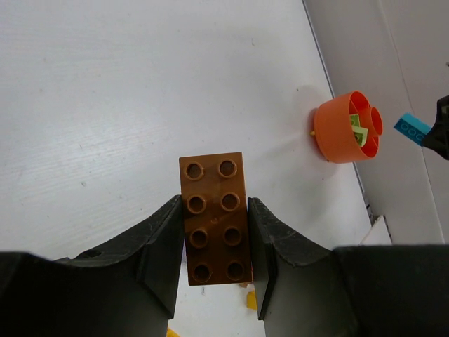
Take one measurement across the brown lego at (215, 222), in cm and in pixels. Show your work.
Physical size ≈ 6.5 cm
Opposite edges: (210, 155), (220, 283)
Size in the image = √((220 − 210)² + (283 − 155)²) = 128 px
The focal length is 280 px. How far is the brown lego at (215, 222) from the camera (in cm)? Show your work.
Distance = focal length × physical size ÷ size in the image = 280 × 6.5 ÷ 128 = 14.2 cm
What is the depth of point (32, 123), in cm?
26.2
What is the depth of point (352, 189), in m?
0.707
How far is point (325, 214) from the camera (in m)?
0.597
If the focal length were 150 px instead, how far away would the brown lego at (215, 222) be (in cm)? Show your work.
Distance = focal length × physical size ÷ size in the image = 150 × 6.5 ÷ 128 = 7.6 cm
